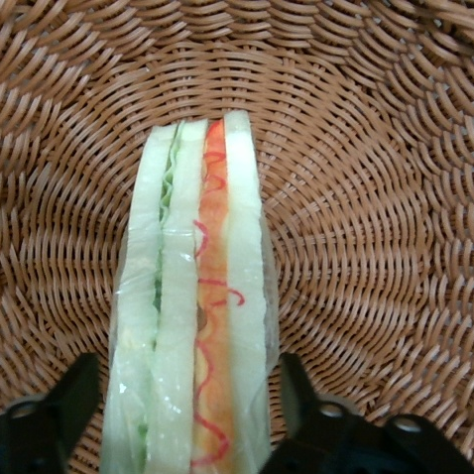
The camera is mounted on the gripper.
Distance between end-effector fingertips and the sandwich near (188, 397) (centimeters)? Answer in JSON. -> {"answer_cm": 5.5}
